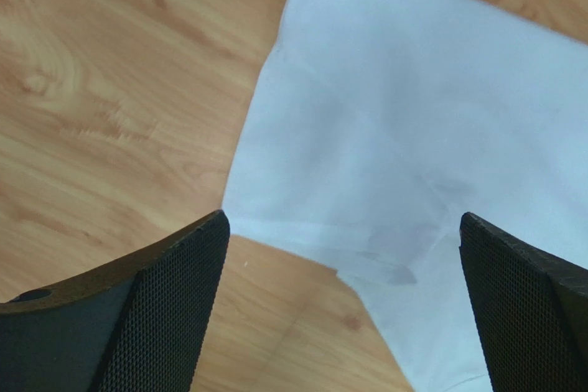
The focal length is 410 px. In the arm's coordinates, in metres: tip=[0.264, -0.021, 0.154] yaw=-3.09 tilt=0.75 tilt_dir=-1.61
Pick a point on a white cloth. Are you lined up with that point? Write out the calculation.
White cloth: pixel (437, 112)
Where the gripper would land, going straight down: (328, 172)
Error right in the image ~ 0.079 m
Error up in the image ~ 0.043 m
Image right, in the arm's axes = (cos(yaw), sin(yaw)) = (cos(-3.09), sin(-3.09)) = (-0.999, -0.052)
Image up, in the arm's axes = (-sin(yaw), cos(yaw)) = (0.052, -0.999)
Move = error right * image right + error up * image up = 0.079 * (-0.999, -0.052) + 0.043 * (0.052, -0.999) = (-0.077, -0.047) m
New position = tip + move = (0.264, -0.021) + (-0.077, -0.047) = (0.187, -0.068) m
Distance to move = sqrt((-0.077)**2 + (-0.047)**2) = 0.090 m
Lined up (within 0.02 m)? 0.090 >= 0.02, so no
